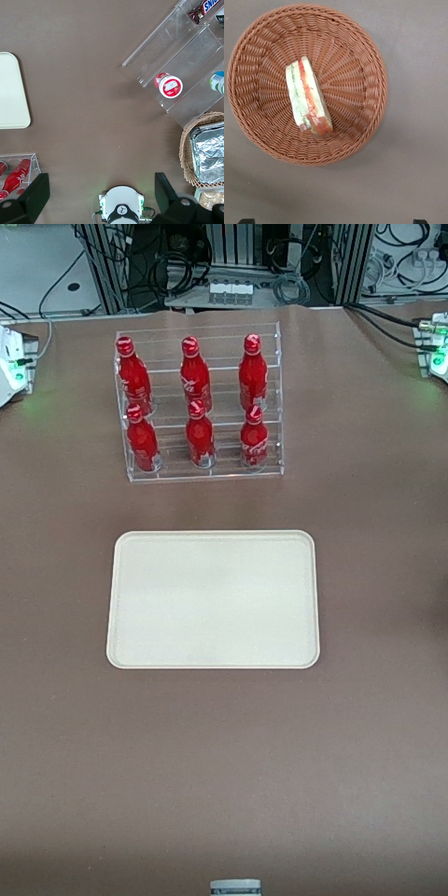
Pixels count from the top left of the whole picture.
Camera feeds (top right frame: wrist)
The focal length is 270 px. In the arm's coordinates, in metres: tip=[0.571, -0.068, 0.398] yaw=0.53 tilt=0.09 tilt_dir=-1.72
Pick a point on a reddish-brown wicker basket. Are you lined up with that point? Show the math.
Reddish-brown wicker basket: pixel (248, 59)
Spot straight below the gripper: (359, 119)
Gap right in the image ≈ -0.207 m
Gap up in the image ≈ 0.120 m
Image right, in the arm's axes = (cos(yaw), sin(yaw)) = (cos(0.53), sin(0.53)) = (0.863, 0.506)
Image up, in the arm's axes = (-sin(yaw), cos(yaw)) = (-0.506, 0.863)
Move = gap right · image right + gap up · image up = -0.207 · (0.863, 0.506) + 0.120 · (-0.506, 0.863) = (-0.239, -0.001) m
New position = tip + move = (0.571, -0.068) + (-0.239, -0.001) = (0.332, -0.069) m
Distance to move = √((-0.239)² + (-0.001)²) = 0.239 m
Lined up (within 0.02 m)? 0.239 ≥ 0.02, so no
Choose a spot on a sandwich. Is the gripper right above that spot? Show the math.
Sandwich: pixel (307, 96)
Spot straight below the gripper: (359, 119)
Gap right in the image ≈ -0.084 m
Gap up in the image ≈ 0.053 m
Image right, in the arm's axes = (cos(yaw), sin(yaw)) = (cos(0.53), sin(0.53)) = (0.863, 0.506)
Image up, in the arm's axes = (-sin(yaw), cos(yaw)) = (-0.506, 0.863)
Move = gap right · image right + gap up · image up = -0.084 · (0.863, 0.506) + 0.053 · (-0.506, 0.863) = (-0.099, 0.003) m
New position = tip + move = (0.571, -0.068) + (-0.099, 0.003) = (0.472, -0.065) m
Distance to move = √((-0.099)² + 0.003²) = 0.099 m
Lined up (within 0.02 m)? 0.099 ≥ 0.02, so no
